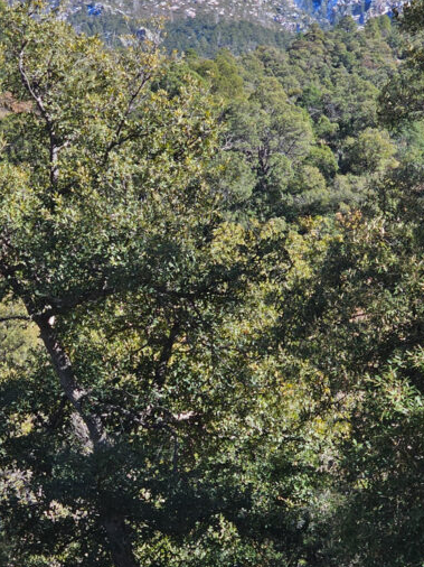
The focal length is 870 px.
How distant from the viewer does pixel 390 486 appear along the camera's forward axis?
408 inches

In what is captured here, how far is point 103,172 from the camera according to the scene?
15738 mm

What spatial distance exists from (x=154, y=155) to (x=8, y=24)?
148 inches

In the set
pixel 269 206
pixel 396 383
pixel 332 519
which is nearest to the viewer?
pixel 396 383

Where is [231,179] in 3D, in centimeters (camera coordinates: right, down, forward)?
(36, -203, 1766)

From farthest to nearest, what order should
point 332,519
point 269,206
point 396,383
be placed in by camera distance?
point 269,206
point 332,519
point 396,383

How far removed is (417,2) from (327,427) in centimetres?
738

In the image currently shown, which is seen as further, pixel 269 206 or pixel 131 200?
pixel 269 206

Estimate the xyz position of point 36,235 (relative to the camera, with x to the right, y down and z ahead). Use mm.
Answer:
(-2899, -785, 14346)

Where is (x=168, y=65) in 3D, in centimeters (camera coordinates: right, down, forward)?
(-86, -419, 1734)

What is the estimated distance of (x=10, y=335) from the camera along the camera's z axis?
36727 millimetres

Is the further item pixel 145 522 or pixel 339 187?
pixel 339 187

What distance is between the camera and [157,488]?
13839 mm

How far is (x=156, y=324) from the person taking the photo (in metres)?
16.5

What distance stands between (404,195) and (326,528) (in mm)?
6164

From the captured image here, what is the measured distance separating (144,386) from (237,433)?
1.94m

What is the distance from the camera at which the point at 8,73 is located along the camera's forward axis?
1670 cm

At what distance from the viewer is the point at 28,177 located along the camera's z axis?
16.0 meters

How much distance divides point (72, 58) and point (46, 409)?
668 centimetres

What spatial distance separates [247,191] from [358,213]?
3791 centimetres

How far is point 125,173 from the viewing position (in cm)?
1535

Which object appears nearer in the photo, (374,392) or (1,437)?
(374,392)

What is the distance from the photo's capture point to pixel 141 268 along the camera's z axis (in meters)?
14.2
